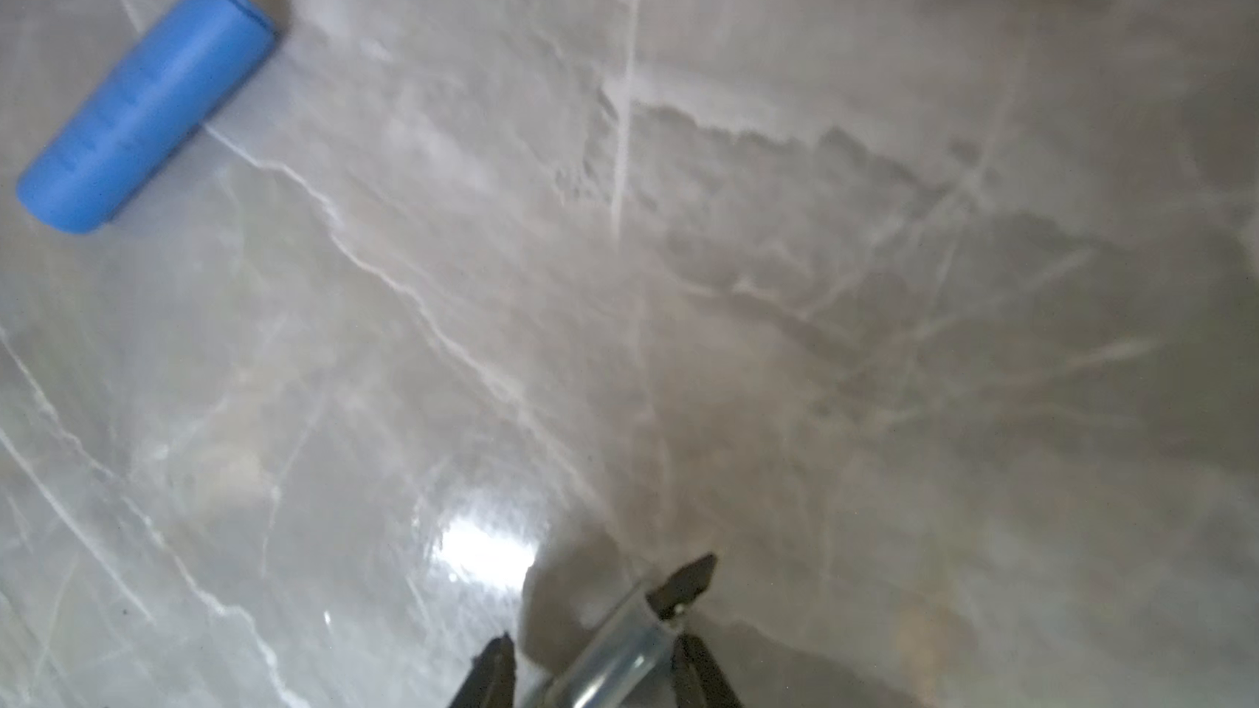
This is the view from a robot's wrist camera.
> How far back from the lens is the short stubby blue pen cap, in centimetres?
8.6
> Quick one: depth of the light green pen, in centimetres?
9.4
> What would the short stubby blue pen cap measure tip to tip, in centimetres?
5.8
